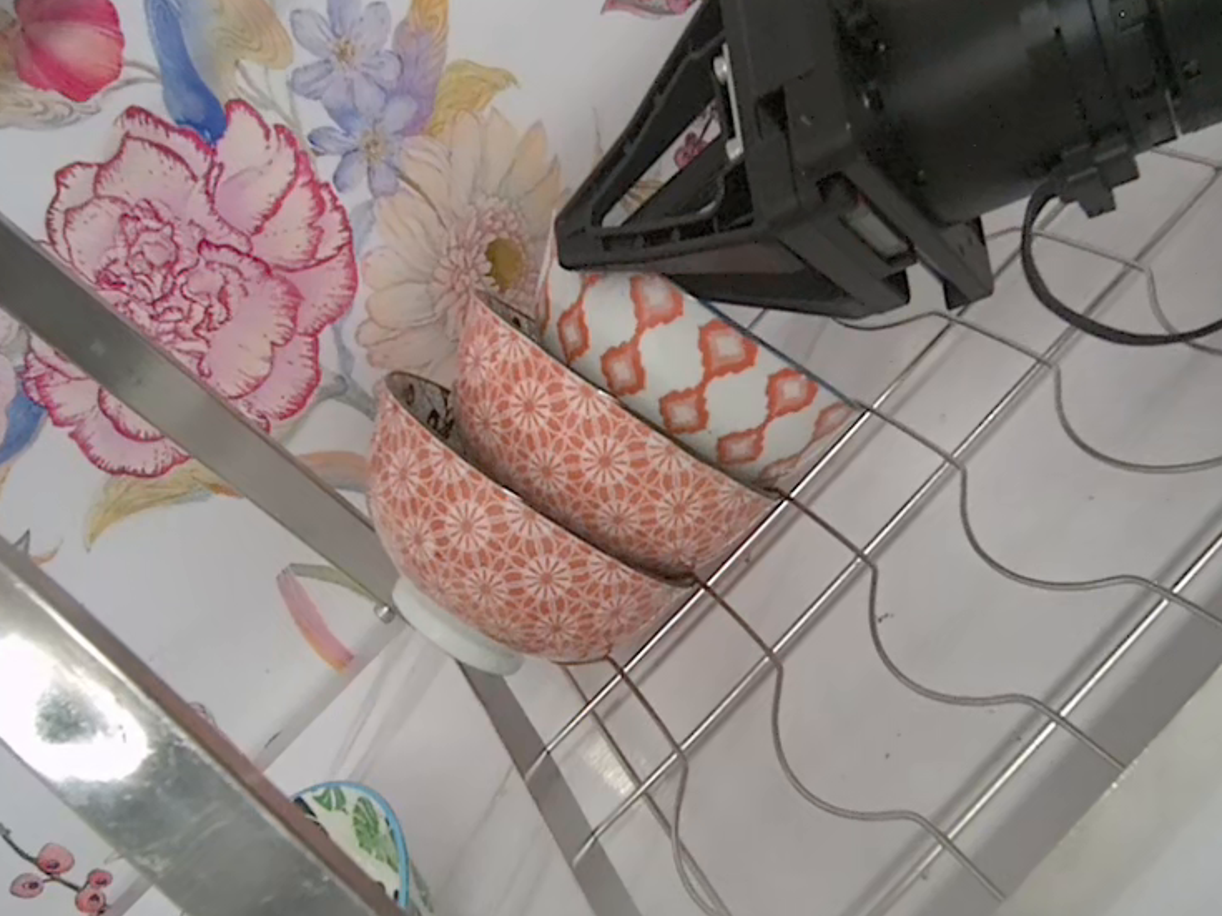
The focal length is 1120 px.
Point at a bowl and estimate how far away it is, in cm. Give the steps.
Location: (604, 474)
Opposite edges: (458, 368), (728, 554)
Size in the image = sqrt((728 - 458)^2 + (554 - 368)^2) = 328 px
Real size ≈ 9.5 cm
Distance = focal length * real size / size in the image = 1120 * 9.5 / 328 = 32.4 cm
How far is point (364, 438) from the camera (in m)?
0.541
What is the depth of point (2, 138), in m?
0.439
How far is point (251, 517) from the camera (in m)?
0.533
